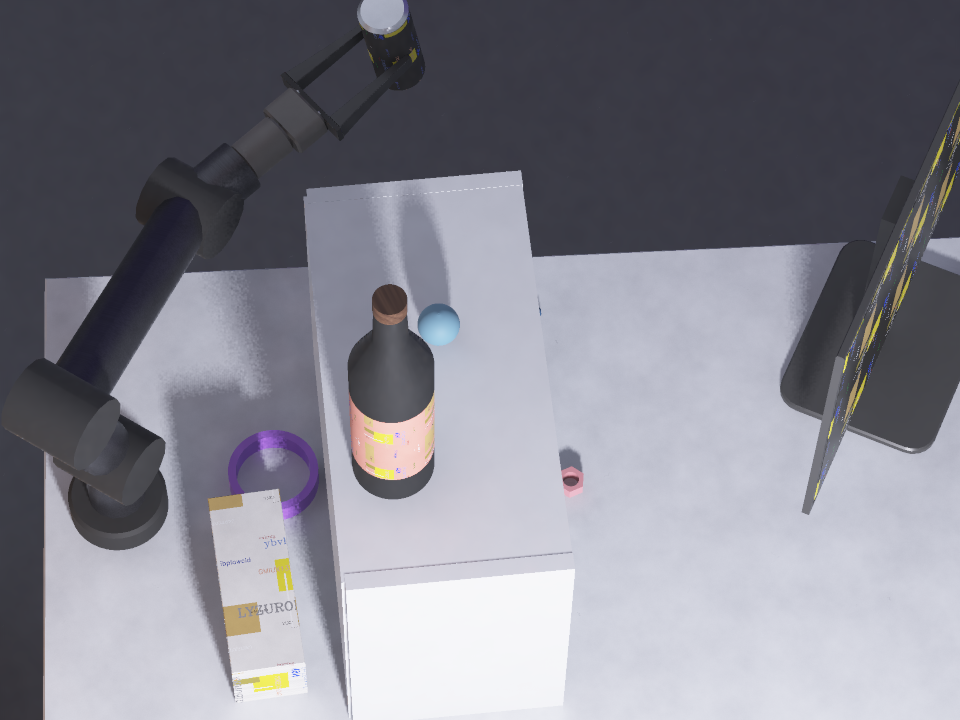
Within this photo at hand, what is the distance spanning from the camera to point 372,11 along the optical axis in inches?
131.83

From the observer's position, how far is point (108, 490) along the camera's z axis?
3227mm

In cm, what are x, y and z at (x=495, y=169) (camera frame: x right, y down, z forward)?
(2.1, -25.4, 440.5)

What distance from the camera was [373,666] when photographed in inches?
123.15

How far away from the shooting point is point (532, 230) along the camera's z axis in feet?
14.304

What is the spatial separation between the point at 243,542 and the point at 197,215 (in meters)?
0.335

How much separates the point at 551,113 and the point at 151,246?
1284 millimetres

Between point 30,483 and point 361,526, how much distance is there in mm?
1253

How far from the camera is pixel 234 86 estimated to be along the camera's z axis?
4464mm

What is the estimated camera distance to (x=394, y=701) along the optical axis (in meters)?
3.207

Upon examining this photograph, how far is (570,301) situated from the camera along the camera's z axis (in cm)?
348.5

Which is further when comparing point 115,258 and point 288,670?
point 115,258

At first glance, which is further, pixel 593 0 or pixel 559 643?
pixel 593 0

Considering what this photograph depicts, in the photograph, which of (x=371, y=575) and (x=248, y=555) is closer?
(x=371, y=575)

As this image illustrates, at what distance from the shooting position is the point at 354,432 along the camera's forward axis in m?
2.945

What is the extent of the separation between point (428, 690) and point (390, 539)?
0.252 meters

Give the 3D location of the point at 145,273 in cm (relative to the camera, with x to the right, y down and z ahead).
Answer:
(-32.7, -8.5, 322.2)
